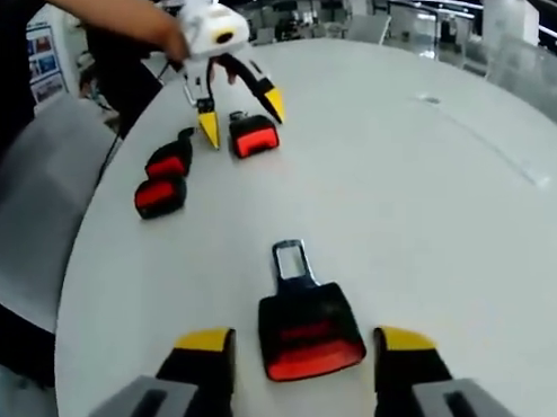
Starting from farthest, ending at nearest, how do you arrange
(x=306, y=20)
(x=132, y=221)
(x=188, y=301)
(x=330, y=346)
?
(x=306, y=20) → (x=132, y=221) → (x=188, y=301) → (x=330, y=346)

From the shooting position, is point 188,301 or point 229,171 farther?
point 229,171

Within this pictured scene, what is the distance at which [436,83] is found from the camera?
1.389 feet

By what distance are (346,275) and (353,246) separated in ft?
0.082

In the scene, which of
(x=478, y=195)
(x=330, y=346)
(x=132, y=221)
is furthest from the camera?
(x=132, y=221)

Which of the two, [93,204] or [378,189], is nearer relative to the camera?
[378,189]

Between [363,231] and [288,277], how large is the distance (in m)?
0.070

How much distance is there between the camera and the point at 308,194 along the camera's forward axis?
0.210m

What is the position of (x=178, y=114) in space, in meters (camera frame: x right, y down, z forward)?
(-0.219, -0.207, 0.460)

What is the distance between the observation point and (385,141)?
10.16 inches

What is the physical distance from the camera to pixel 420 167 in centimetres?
21.8

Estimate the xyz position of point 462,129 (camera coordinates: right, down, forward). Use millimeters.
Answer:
(282, -131, 274)

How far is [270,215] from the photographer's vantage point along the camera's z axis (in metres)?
0.197

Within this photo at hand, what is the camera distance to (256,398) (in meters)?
0.101

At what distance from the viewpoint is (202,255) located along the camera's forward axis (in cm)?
17.9

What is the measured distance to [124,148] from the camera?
0.397 m

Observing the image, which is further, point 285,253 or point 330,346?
point 285,253

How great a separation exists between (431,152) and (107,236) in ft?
1.262

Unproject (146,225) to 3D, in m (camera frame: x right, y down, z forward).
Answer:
(-0.135, 0.016, 0.215)

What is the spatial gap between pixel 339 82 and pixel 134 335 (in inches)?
20.94

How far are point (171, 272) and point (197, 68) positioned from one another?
0.242 meters

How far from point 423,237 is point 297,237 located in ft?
0.328

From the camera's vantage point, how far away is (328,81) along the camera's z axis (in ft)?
1.499
